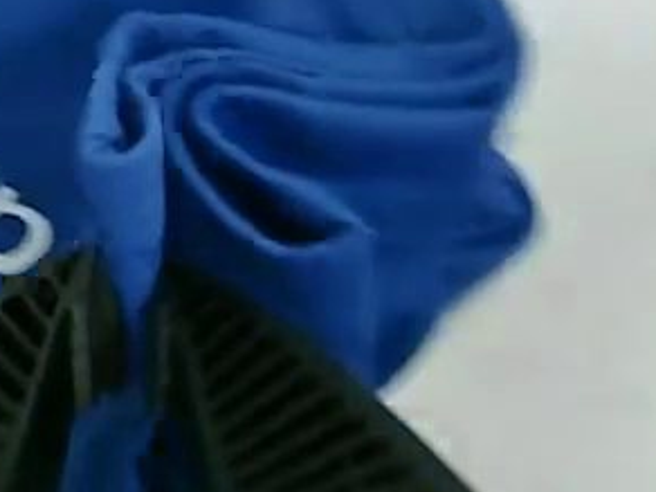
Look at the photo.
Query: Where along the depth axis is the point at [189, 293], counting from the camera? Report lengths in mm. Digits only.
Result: 124
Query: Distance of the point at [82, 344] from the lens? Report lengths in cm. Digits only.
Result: 11.6
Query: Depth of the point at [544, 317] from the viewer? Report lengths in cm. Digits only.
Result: 19.3
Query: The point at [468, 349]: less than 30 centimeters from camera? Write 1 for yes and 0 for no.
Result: 1
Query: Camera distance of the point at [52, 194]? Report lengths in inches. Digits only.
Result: 5.9
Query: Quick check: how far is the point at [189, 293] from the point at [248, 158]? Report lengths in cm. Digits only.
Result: 1.8
